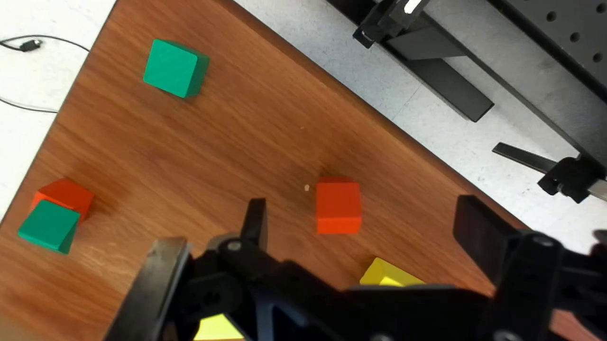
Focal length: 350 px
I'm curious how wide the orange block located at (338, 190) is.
1.2 inches
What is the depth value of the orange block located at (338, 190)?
9.6 inches
